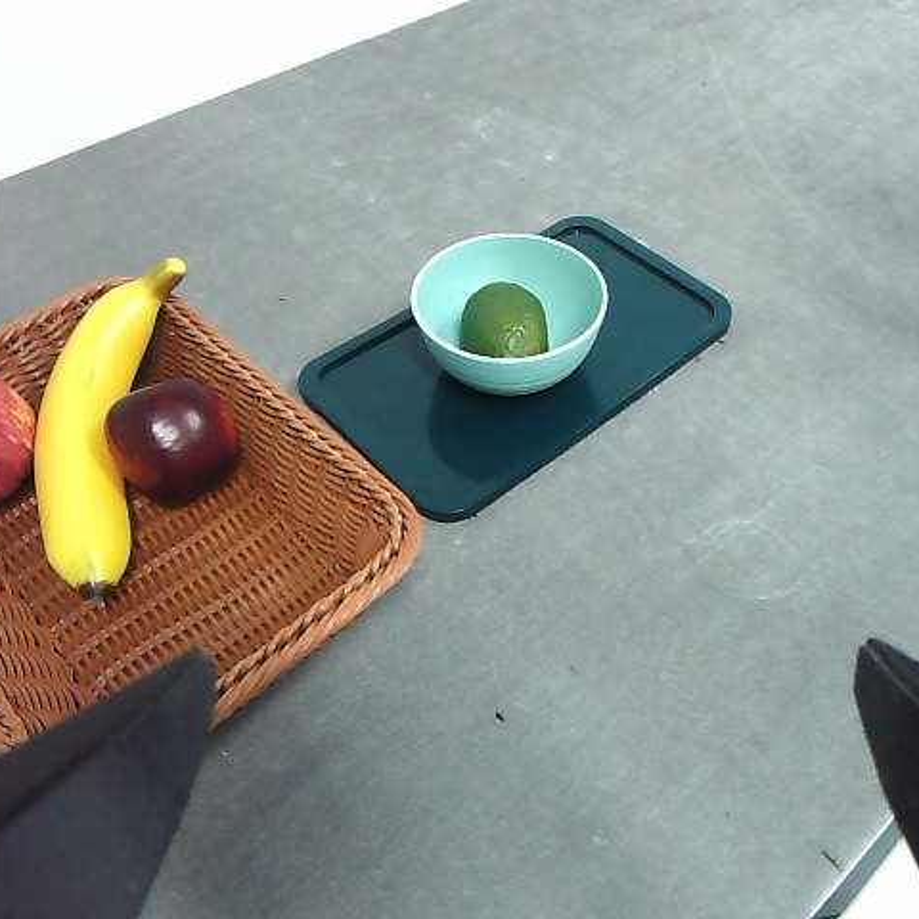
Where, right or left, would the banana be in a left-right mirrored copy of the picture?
right
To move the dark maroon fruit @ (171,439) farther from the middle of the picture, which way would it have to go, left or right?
left
